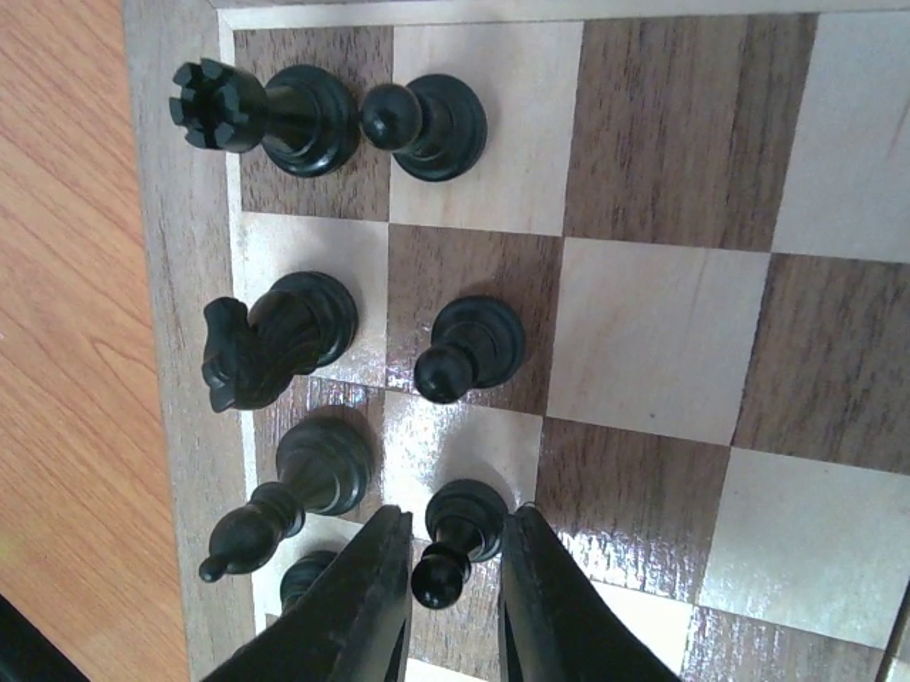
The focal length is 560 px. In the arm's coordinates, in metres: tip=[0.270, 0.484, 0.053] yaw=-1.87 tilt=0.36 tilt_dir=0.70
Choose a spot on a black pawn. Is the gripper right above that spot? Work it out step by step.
Black pawn: pixel (475, 351)
Going straight down, the gripper lands at: (461, 537)
Gap right in the image ≈ 0.004 m
Gap up in the image ≈ 0.035 m
Image right, in the arm's axes = (cos(yaw), sin(yaw)) = (cos(-1.87), sin(-1.87)) = (-0.295, -0.956)
Image up, in the arm's axes = (-sin(yaw), cos(yaw)) = (0.956, -0.295)
Move = gap right × image right + gap up × image up = 0.004 × (-0.295, -0.956) + 0.035 × (0.956, -0.295) = (0.032, -0.014) m
Target = tip + move = (0.270, 0.484) + (0.032, -0.014) = (0.302, 0.470) m
Length of the move = √(0.032² + (-0.014)²) = 0.035 m
Lined up (within 0.02 m)? 0.035 ≥ 0.02, so no
